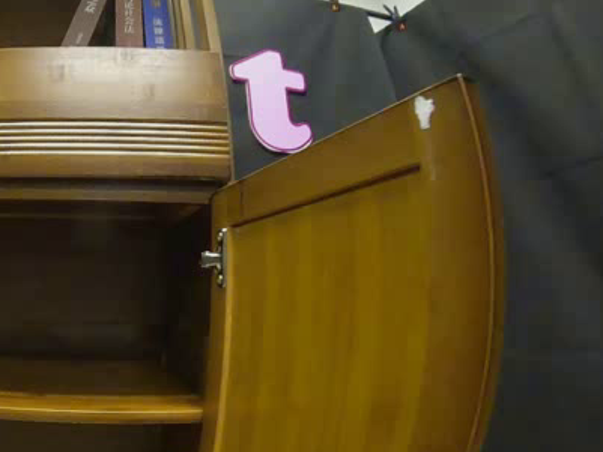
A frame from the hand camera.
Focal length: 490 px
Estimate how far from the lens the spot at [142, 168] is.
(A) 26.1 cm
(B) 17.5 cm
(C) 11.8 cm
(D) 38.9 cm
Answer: D
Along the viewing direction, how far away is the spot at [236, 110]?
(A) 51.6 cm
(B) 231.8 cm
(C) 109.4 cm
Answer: C
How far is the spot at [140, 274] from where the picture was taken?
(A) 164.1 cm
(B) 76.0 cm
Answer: B
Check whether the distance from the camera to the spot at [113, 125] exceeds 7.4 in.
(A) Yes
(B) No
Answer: A
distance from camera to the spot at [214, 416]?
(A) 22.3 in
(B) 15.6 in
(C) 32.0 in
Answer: B
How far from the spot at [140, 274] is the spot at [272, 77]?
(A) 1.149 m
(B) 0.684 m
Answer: B
